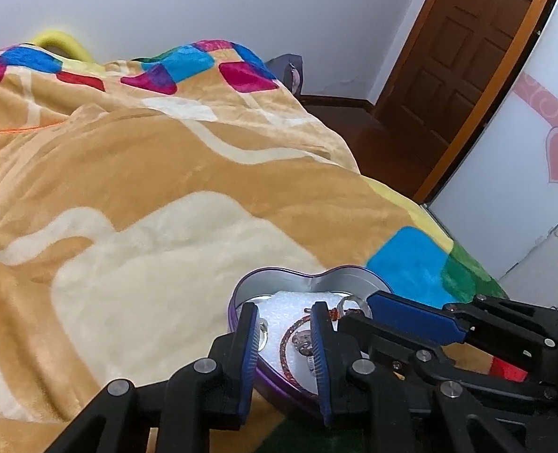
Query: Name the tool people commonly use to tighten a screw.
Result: A screwdriver
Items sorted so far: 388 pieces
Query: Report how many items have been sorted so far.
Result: So far, 388 pieces have been sorted.
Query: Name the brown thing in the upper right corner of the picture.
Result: A wooden door
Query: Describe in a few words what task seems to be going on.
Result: Reaching into a container of small items
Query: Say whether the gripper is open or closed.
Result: The gripper's fingers look slightly open, with a narrow gap between them.
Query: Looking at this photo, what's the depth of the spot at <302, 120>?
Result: 54.2 centimetres
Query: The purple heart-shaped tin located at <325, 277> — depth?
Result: 17.7 centimetres
